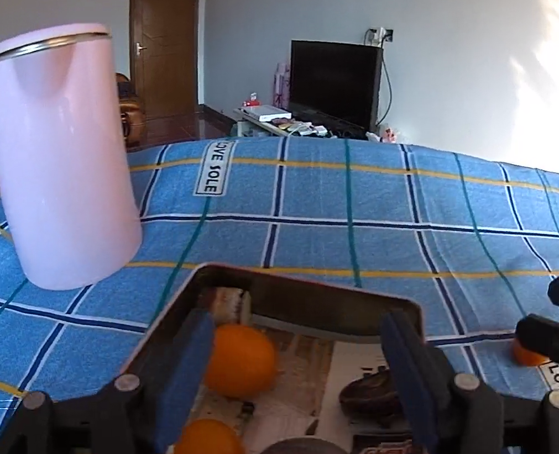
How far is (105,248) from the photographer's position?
270mm

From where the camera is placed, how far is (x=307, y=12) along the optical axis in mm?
1990

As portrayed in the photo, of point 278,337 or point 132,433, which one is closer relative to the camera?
point 132,433

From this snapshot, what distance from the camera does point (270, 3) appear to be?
7.664ft

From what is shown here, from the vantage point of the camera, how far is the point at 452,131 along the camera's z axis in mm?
1334

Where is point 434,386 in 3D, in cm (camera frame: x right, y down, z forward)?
(3.7, 3.9, 7.0)

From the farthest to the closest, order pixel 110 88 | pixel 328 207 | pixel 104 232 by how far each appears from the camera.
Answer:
pixel 328 207
pixel 104 232
pixel 110 88

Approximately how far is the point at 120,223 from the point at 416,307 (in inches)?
9.95

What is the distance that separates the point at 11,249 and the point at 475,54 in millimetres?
1565

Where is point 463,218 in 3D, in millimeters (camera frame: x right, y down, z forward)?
(217, -11, 358)

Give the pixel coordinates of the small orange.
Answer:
(524, 353)

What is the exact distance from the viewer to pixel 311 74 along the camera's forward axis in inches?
73.26

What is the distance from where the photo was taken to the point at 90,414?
0.062 meters

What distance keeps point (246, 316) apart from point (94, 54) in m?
0.226

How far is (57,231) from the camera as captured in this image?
0.773 feet

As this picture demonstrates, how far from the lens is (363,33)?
1.626 metres

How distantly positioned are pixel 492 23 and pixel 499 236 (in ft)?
3.953

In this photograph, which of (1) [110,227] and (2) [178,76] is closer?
(1) [110,227]
